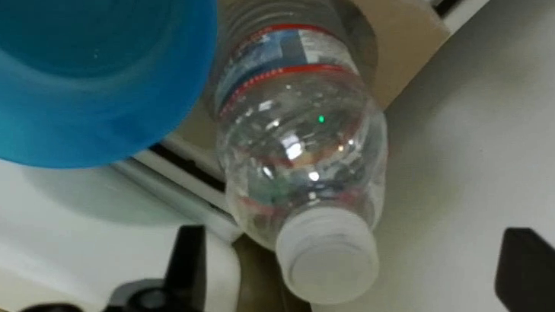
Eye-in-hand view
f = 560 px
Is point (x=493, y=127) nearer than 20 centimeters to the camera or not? no
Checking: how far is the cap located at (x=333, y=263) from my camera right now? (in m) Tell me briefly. From where the picture was taken, the cap located at (x=333, y=263) is about 0.180 meters away.
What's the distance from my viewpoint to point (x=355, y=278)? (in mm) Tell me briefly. The camera is separated from point (x=355, y=278) by 183 millimeters.
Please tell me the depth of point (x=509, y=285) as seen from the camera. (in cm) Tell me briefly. The distance between the lens and point (x=509, y=285) is 15.6 centimeters.
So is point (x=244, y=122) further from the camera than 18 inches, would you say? no
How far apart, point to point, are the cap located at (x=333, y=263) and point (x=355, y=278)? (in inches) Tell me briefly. The distance from the cap located at (x=333, y=263) to point (x=355, y=278) is 0.4 inches.
